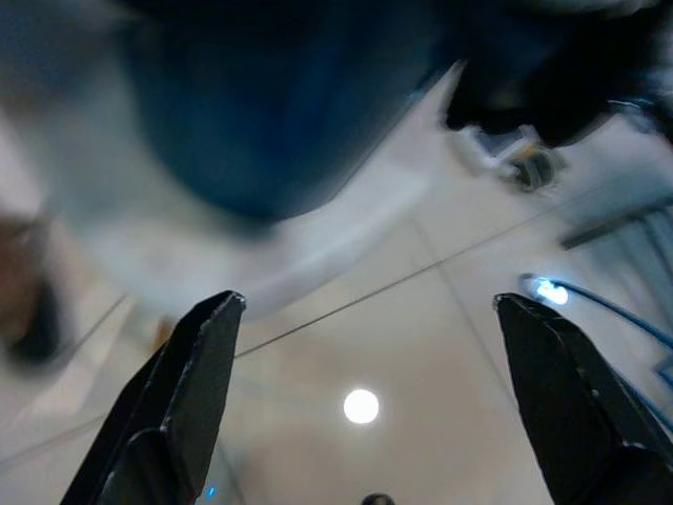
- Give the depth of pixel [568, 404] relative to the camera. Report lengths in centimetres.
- 7.8 centimetres
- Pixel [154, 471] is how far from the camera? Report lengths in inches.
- 2.7 inches
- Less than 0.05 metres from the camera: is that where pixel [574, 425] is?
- no
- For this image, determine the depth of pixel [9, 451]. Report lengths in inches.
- 22.9 inches
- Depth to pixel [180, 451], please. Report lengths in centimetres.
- 7.1 centimetres
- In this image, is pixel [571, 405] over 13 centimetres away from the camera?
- no
